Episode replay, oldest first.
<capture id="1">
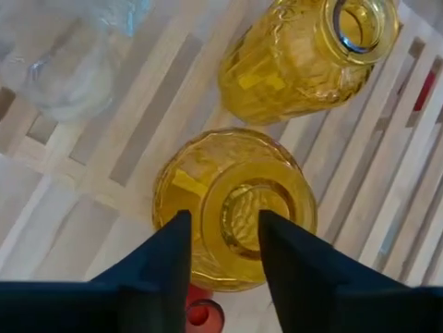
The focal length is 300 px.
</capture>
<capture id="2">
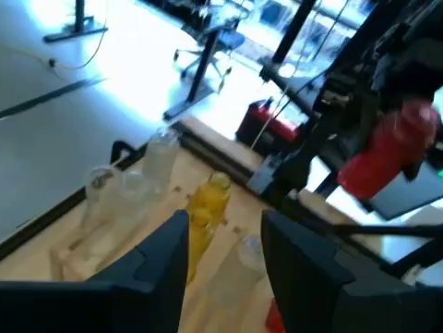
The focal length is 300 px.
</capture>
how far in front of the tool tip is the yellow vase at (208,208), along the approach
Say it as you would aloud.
thirty-two centimetres
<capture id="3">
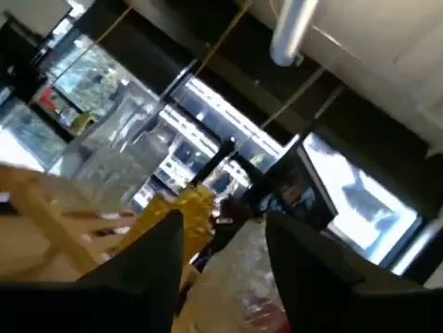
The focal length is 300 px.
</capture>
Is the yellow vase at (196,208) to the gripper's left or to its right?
left
